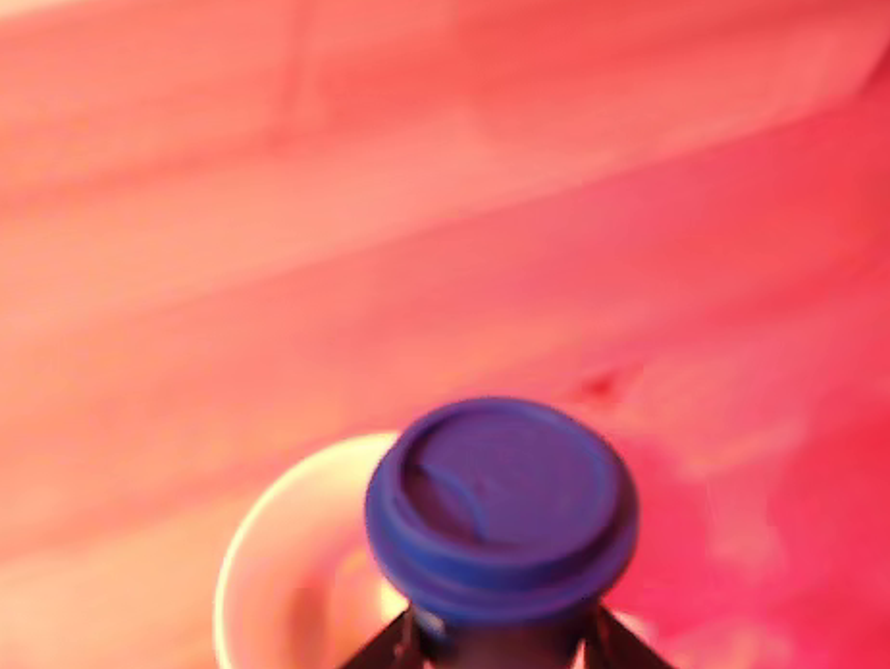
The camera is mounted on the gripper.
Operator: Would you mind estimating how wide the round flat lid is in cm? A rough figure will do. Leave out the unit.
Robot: 3
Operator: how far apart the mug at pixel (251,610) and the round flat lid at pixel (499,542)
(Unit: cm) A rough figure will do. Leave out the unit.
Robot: 14
